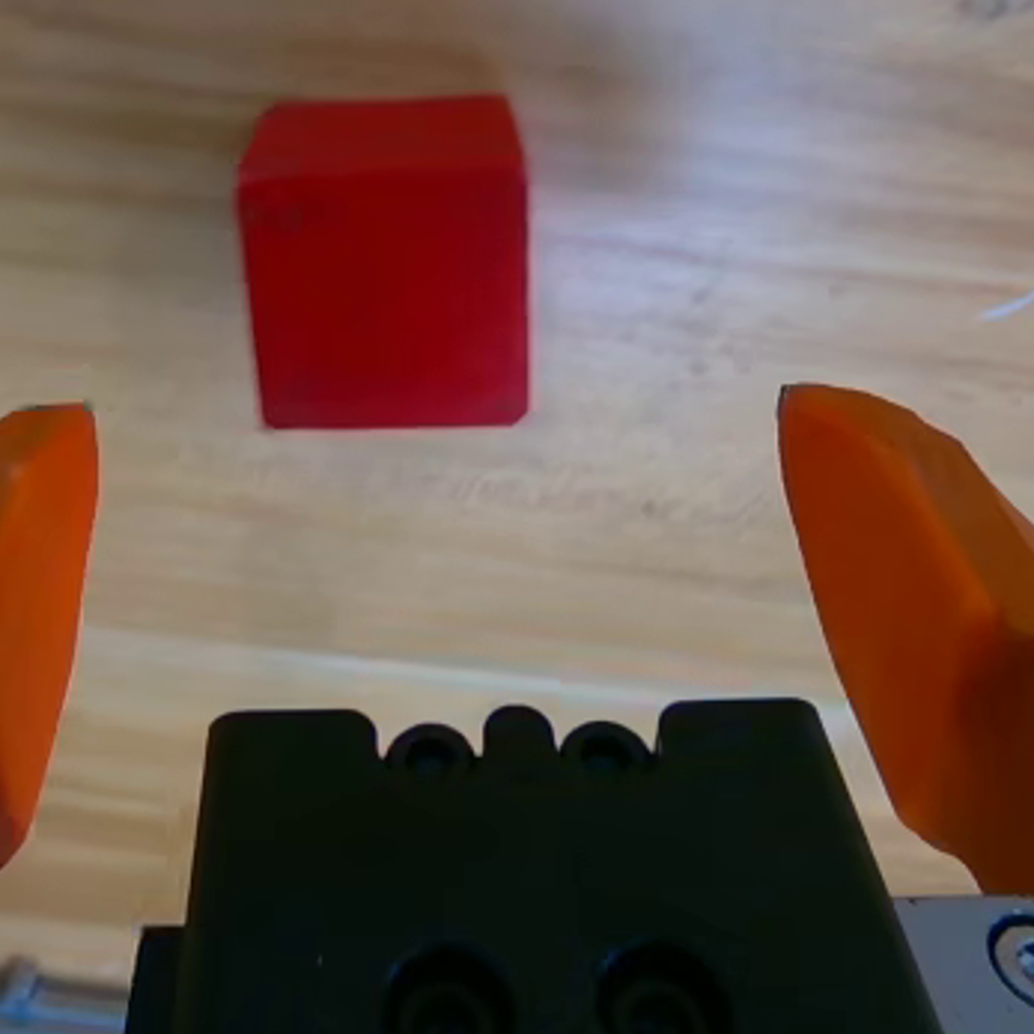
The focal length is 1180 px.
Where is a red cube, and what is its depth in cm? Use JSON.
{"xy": [379, 207], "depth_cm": 15.8}
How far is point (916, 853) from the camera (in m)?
0.25
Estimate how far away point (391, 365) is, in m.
0.17
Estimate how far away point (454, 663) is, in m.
0.24
